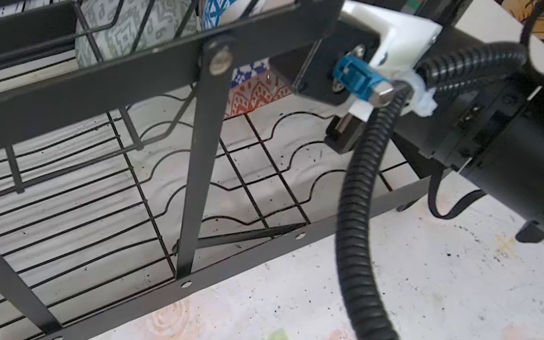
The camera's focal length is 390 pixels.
<question>How far does the camera sit from the spot at pixel (191,65) in centimetres?</question>
<answer>12.4</answer>
<question>Could you figure out which of the dish rack at (66,85) and the spot at pixel (455,250) is farther away?</question>
<answer>spot at pixel (455,250)</answer>
<question>I need to know which of the spot at pixel (221,286) and the spot at pixel (418,27) is farther from the camera.</question>
<answer>spot at pixel (221,286)</answer>
<question>Which is closer to the camera if you compare the spot at pixel (163,333) and the spot at pixel (450,76)?</question>
<answer>spot at pixel (450,76)</answer>
